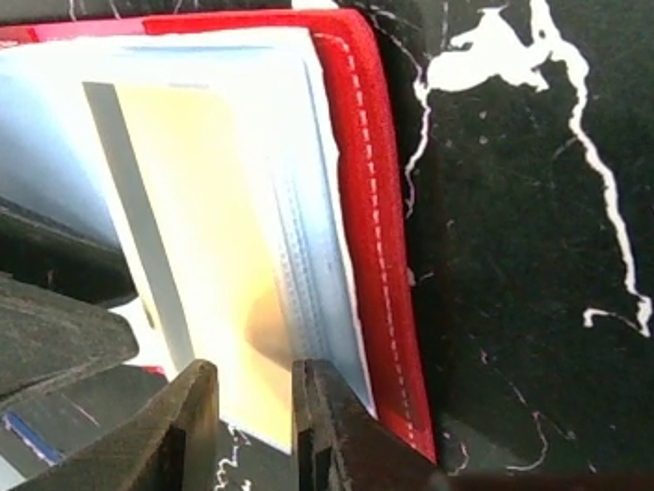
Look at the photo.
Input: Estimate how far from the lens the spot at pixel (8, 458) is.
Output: Looks like 41.8 cm.
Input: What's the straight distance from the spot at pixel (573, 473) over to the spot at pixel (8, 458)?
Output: 37.9 cm
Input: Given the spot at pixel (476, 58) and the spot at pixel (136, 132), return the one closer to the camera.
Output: The closer one is the spot at pixel (476, 58).
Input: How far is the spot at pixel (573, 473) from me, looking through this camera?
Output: About 13.3 cm from the camera.
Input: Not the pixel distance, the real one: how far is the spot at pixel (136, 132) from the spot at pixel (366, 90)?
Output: They're about 5.7 cm apart.
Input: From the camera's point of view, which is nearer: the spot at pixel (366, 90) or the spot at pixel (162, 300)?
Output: Closer: the spot at pixel (366, 90)
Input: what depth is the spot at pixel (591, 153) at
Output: Around 10.4 cm.
